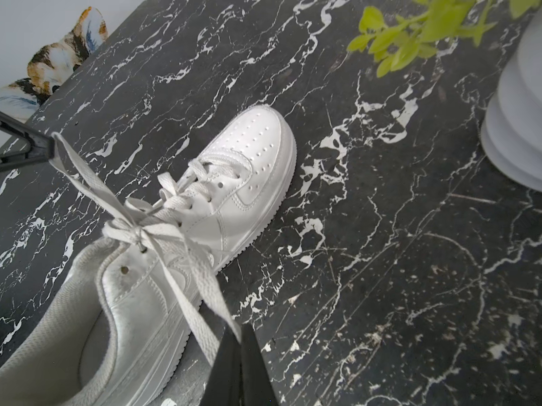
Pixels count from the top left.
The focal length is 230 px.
Are the camera and point (475, 383) separated by more than 33 centimetres? Reply YES or NO.

NO.

Are the camera and the knot at (140, 232) separated by more than 5 centimetres? Reply YES or NO.

YES.

Are the camera and point (56, 322) separated by more than 9 centimetres? Reply YES or NO.

YES.

Are the camera and point (265, 230) separated by more than 8.8 centimetres? Reply YES or NO.

YES.

Are the camera and point (286, 214) separated by more than 10 centimetres? Reply YES or NO.

YES.

Are the camera and point (250, 30) separated by more than 74 centimetres? Reply YES or NO.

NO.

What is the Euclidean distance between the knot at (140, 232) and point (475, 383)? Tell me briefly.

Around 22.8 centimetres.

What depth does the camera see point (165, 43) at? Answer in a sentence.

Point (165, 43) sits about 36.5 centimetres away.

